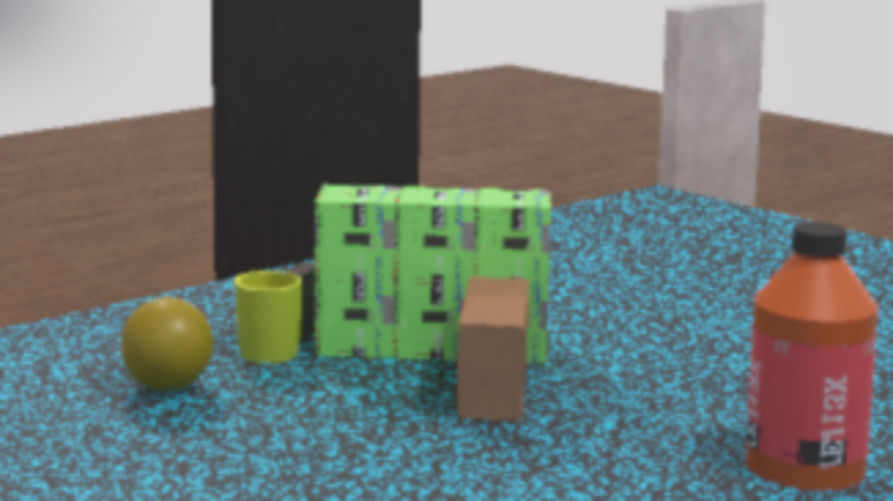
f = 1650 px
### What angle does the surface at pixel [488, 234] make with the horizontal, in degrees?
90°

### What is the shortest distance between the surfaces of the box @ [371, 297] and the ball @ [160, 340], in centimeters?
8.6 centimetres

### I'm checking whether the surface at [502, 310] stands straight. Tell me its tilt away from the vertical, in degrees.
89°

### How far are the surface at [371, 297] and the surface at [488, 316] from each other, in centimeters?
12.7 centimetres

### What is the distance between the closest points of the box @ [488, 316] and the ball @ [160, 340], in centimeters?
16.4 centimetres

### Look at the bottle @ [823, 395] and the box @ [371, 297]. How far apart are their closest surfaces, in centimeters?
18.6 centimetres

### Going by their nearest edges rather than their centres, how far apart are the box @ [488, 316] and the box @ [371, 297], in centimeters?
0.7 centimetres

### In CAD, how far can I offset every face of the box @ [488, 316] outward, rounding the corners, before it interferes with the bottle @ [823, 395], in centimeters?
14.0 centimetres

